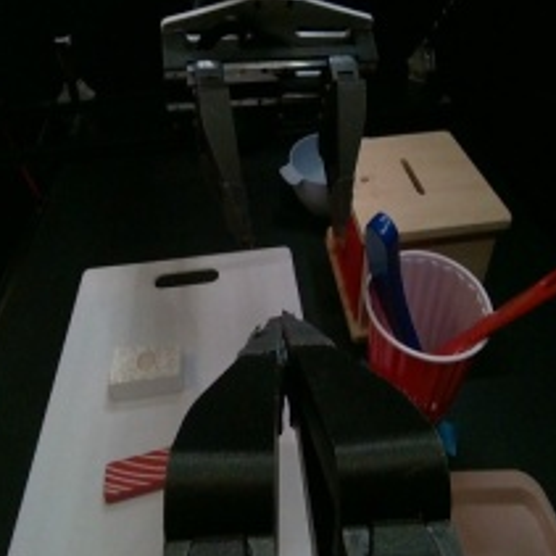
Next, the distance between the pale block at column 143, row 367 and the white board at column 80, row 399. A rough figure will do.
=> 7 centimetres
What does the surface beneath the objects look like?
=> The objects are on a dark, nearly black surface.
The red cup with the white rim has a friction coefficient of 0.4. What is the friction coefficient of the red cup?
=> The red cup's friction coefficient is 0.4.
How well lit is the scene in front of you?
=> Dim, with a dark background.
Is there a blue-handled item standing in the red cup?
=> Yes, there is.
